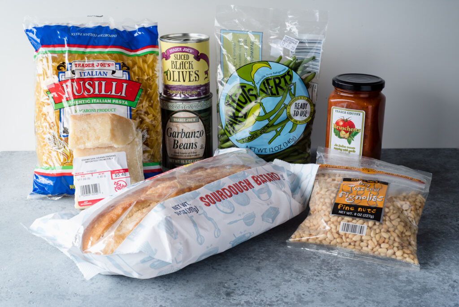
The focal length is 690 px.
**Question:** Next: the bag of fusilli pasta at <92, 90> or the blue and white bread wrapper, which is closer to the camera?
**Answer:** The blue and white bread wrapper is nearer.

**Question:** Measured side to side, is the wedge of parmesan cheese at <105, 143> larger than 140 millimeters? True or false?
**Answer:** False

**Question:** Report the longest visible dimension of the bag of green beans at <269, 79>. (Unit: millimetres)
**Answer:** Somewhere around 219 millimeters.

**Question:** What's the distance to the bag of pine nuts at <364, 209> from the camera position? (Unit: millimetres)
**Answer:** Its depth is about 833 millimeters.

